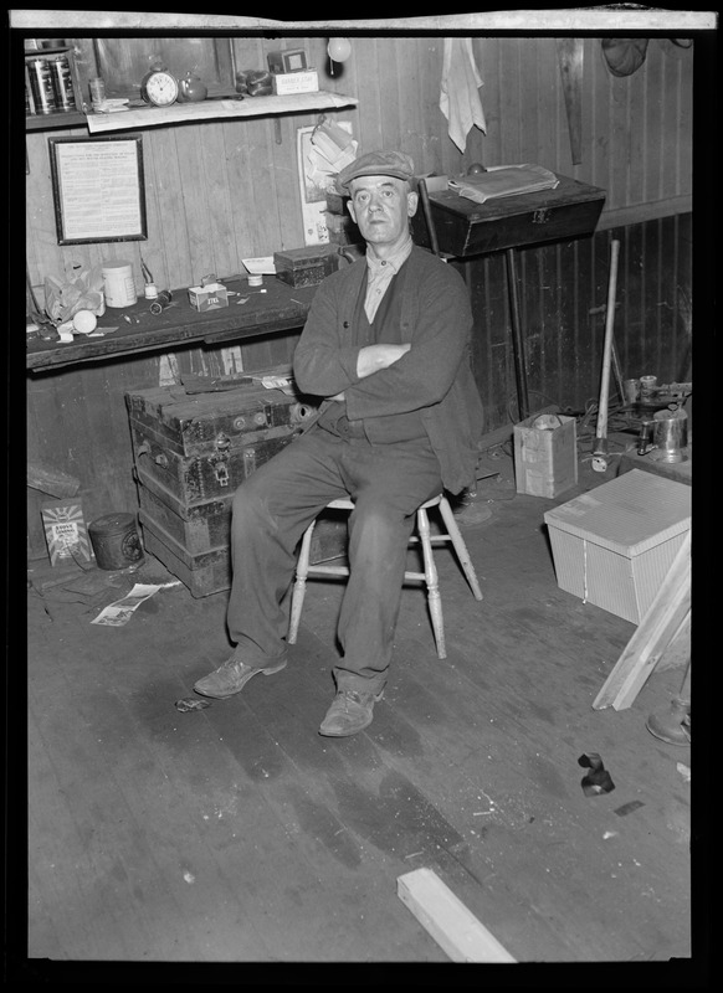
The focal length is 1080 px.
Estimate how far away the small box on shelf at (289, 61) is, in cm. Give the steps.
Endpoints: (267, 63), (306, 59)
True size ≈ 16.2 cm
Size in the image = √((306 − 267)² + (63 − 59)²) = 39 px
Distance = focal length × true size / size in the image = 1080 × 16.2 / 39 = 448.6 cm
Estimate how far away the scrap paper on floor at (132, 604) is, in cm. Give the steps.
Endpoints: (91, 623), (181, 583)
True size ≈ 37.4 cm
Size in the image = √((181 − 91)² + (623 − 583)²) = 98 px
Distance = focal length × true size / size in the image = 1080 × 37.4 / 98 = 412.2 cm
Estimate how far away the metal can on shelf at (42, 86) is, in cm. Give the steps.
Endpoints: (37, 57), (47, 114)
True size ≈ 21.7 cm
Size in the image = √((47 − 37)² + (114 − 57)²) = 58 px
Distance = focal length × true size / size in the image = 1080 × 21.7 / 58 = 404.1 cm
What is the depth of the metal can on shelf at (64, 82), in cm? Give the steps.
Endpoints: (58, 54), (68, 111)
True size ≈ 22.3 cm
Size in the image = √((68 − 58)² + (111 − 54)²) = 58 px
Distance = focal length × true size / size in the image = 1080 × 22.3 / 58 = 415.2 cm
